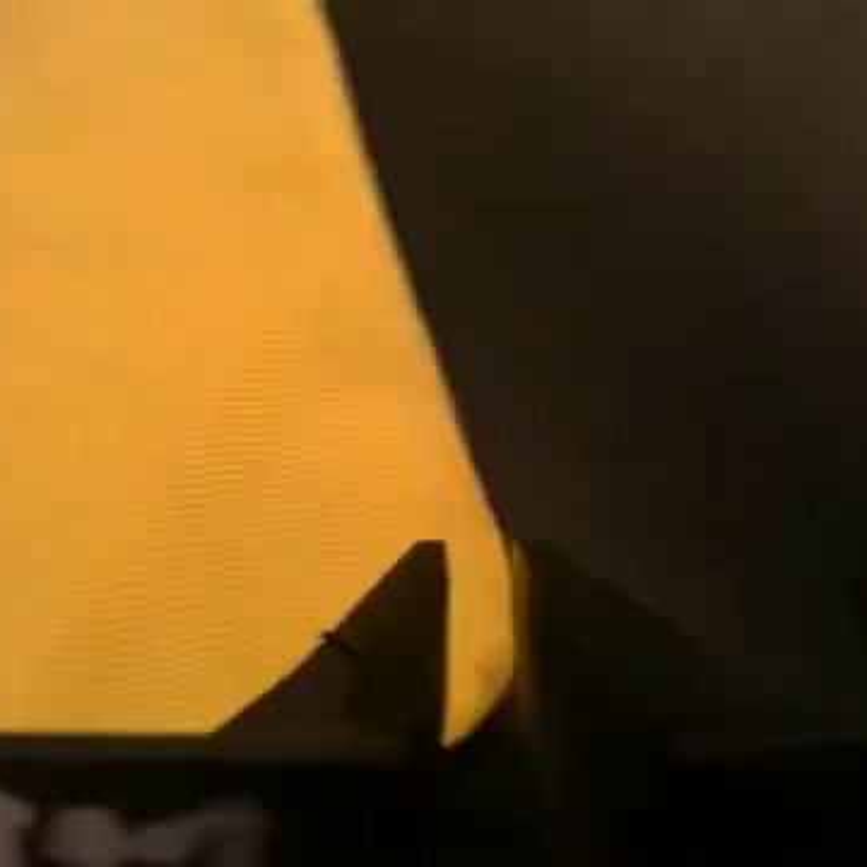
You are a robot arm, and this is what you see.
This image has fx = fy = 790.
The distance from the fingertips to the yellow towel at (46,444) is eleven centimetres.
